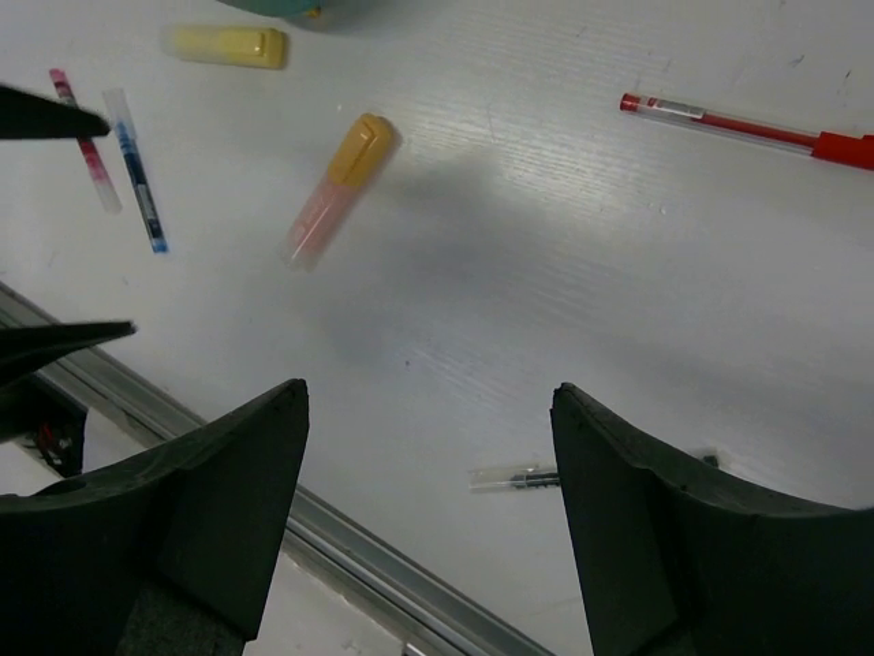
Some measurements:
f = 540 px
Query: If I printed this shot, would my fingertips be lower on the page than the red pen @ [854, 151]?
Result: yep
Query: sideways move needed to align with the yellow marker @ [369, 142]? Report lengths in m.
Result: 0.043 left
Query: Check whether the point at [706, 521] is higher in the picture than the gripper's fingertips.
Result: nope
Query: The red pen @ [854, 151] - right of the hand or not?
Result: yep
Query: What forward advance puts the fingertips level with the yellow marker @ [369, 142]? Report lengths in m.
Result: 0.206
